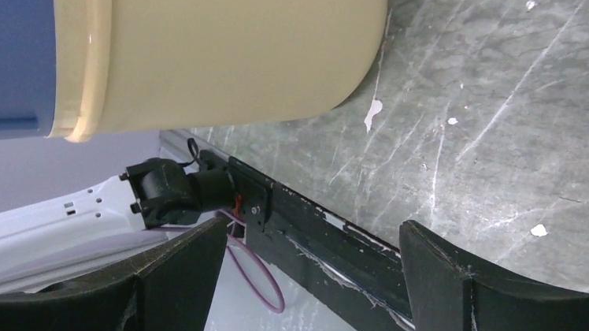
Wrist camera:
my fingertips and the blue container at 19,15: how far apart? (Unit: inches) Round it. 6
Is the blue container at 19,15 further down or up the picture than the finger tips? up
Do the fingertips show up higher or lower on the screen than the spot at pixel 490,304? higher
